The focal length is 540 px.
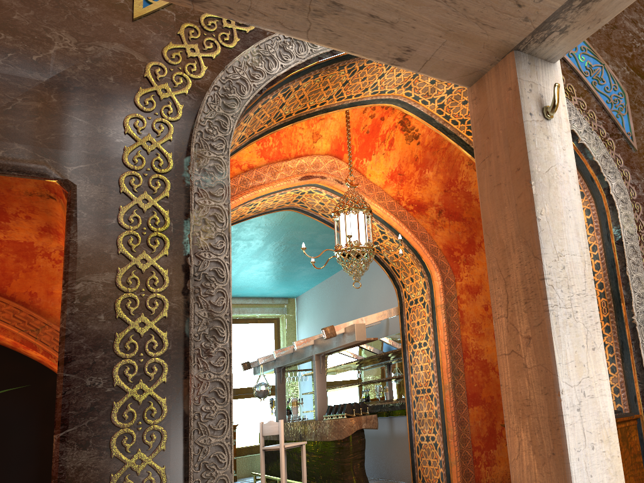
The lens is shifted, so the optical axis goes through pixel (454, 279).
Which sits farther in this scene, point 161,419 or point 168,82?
point 168,82

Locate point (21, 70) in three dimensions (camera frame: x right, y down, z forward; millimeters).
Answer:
(-2241, -1080, 2767)

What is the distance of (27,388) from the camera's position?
221 inches

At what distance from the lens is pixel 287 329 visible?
47.1ft

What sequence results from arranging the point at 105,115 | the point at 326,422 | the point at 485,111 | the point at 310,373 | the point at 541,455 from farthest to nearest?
1. the point at 310,373
2. the point at 326,422
3. the point at 105,115
4. the point at 485,111
5. the point at 541,455

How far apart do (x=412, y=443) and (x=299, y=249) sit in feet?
14.4

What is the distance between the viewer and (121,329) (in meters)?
2.76

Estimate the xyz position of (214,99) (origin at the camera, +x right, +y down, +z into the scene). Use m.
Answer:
(-1.44, -1.08, 3.22)

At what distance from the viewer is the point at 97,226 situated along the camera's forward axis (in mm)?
2803

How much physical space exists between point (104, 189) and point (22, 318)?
10.5 ft

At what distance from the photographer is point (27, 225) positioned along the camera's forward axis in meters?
3.28

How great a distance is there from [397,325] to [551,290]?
28.0 feet

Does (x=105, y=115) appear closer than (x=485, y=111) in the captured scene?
No

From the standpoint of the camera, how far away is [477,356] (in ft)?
26.2

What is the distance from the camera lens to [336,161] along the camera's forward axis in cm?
715

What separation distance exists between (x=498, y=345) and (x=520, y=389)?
0.54 feet

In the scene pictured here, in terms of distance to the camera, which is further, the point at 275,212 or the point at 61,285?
the point at 275,212

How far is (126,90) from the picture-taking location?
3034 mm

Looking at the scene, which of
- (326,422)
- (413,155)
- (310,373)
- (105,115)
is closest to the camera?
(105,115)

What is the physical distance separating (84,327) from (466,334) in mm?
5726

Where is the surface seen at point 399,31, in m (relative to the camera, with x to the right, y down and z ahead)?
(-0.16, -0.72, 1.55)

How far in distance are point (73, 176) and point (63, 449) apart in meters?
1.37

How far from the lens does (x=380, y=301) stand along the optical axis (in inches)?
416
